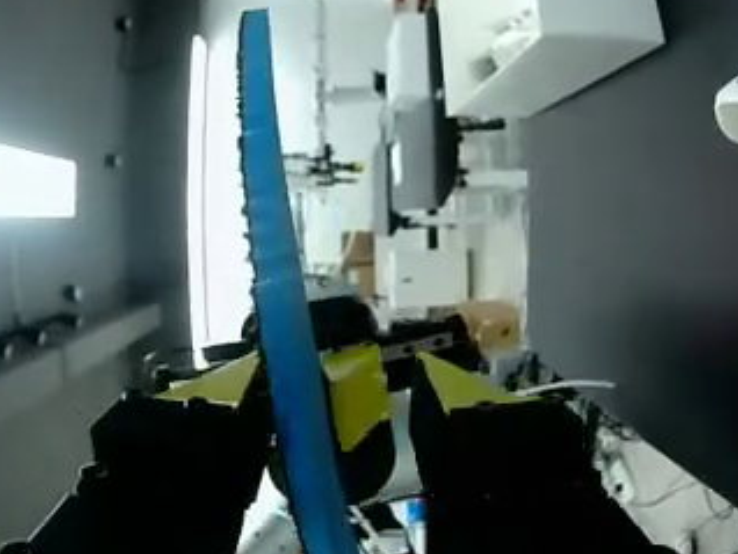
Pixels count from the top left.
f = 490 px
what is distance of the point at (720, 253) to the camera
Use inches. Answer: 13.4 inches.
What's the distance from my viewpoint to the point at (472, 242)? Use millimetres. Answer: 3760 millimetres.
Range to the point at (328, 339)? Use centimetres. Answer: 22.8 centimetres.
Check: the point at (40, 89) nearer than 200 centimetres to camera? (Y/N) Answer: N.
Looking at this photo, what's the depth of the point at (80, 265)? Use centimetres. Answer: 369.5 centimetres.
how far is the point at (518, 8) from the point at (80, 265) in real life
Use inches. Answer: 161.3 inches.
